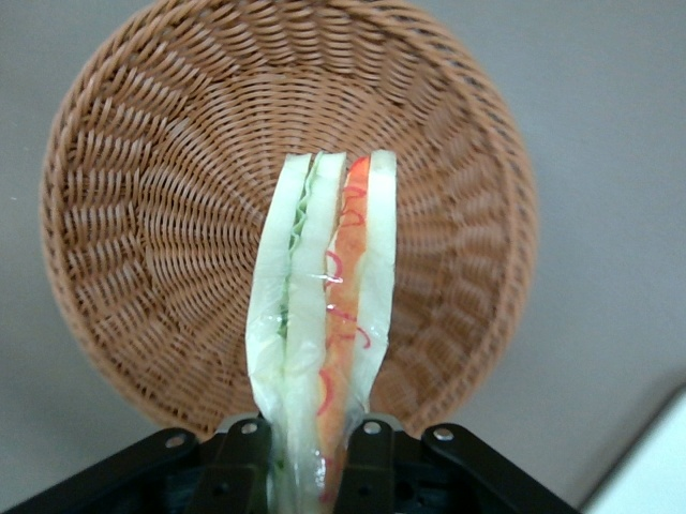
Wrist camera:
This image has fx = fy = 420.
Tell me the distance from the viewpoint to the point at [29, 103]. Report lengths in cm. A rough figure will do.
29 centimeters
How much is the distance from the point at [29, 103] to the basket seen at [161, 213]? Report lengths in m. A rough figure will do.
0.12 meters
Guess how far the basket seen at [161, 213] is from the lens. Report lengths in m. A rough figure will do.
0.29 meters
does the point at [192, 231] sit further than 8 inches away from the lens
Yes
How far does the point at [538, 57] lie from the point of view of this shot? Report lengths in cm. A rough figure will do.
26 centimeters
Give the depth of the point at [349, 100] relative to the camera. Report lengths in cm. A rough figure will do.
26 centimeters
